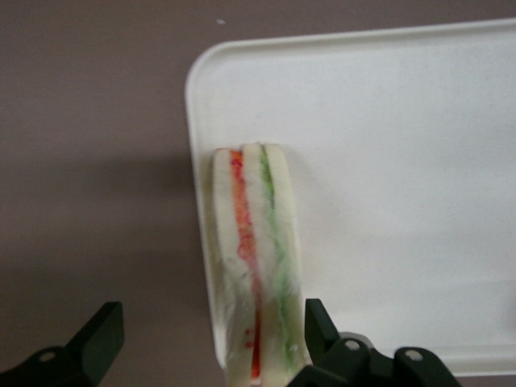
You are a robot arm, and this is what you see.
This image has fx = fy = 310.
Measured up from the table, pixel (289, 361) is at 9.9 centimetres.
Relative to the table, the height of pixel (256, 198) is 6.4 centimetres.
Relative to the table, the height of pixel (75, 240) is 0.0 centimetres.
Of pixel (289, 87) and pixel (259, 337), pixel (259, 337) is higher.
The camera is 23.5 centimetres above the table.
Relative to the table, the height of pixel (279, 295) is 9.0 centimetres.
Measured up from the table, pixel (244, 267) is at 8.6 centimetres.
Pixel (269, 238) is 7.7 centimetres above the table.
